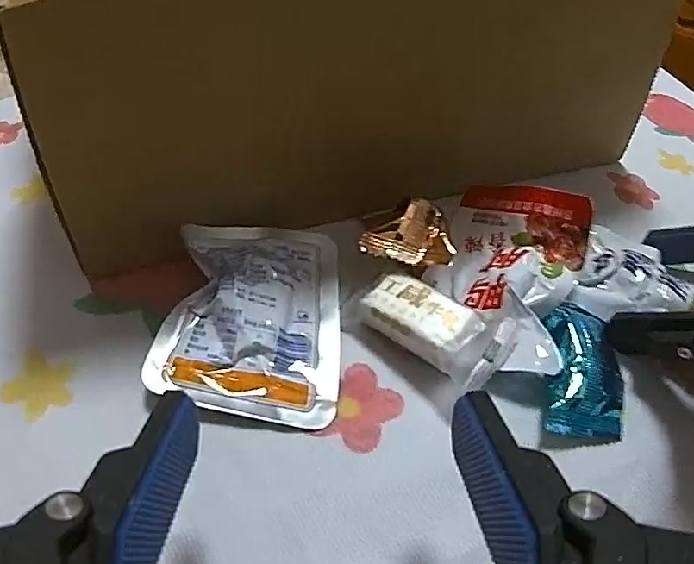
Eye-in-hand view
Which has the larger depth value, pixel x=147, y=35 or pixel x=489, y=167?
pixel x=489, y=167
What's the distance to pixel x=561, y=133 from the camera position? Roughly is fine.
approximately 10 in
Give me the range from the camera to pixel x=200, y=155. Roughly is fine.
approximately 7 in
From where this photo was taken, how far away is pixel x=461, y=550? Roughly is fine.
approximately 6 in
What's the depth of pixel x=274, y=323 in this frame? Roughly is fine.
approximately 7 in
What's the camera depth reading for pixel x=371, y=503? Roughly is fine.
approximately 6 in
